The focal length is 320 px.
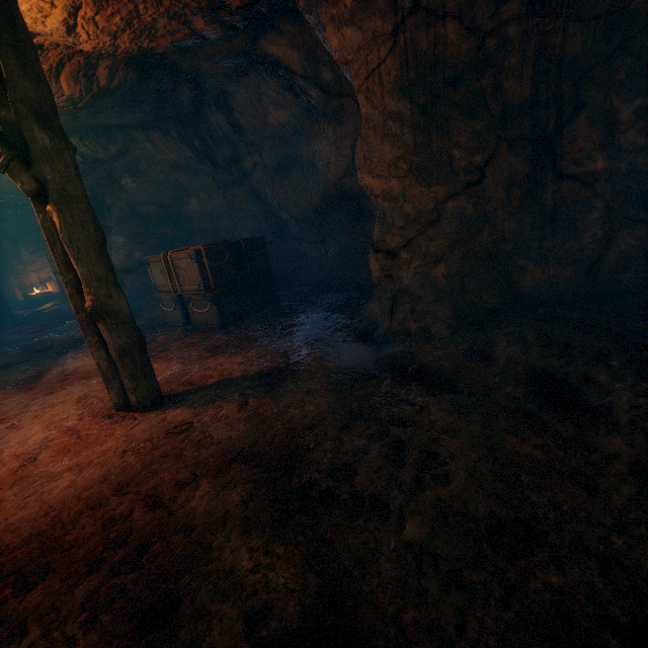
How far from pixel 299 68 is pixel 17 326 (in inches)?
515

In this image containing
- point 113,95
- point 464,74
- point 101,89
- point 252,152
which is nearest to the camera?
point 464,74

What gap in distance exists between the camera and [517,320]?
4.02 meters

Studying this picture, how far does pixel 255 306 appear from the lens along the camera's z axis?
773cm

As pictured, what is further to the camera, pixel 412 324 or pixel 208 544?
pixel 412 324

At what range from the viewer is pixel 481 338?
3.96m

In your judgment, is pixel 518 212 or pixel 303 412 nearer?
pixel 303 412

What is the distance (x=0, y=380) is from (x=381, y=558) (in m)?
7.75

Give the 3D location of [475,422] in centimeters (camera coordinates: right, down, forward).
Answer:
(132, 86, 284)

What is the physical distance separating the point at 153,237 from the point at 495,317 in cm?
1125

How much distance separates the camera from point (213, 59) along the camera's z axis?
20.8ft

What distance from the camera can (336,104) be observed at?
629cm

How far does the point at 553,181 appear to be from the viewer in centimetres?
515

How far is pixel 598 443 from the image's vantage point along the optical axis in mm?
2357

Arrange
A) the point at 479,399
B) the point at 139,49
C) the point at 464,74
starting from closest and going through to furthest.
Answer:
1. the point at 479,399
2. the point at 464,74
3. the point at 139,49

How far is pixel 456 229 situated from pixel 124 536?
5.01 m

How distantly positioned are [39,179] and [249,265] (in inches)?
182

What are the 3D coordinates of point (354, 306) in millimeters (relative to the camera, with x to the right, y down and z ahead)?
(640, -367, 6719)

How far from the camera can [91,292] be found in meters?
3.50

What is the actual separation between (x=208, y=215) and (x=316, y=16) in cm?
793

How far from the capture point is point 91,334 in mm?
3771

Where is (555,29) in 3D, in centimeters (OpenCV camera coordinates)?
(319, -406, 447)
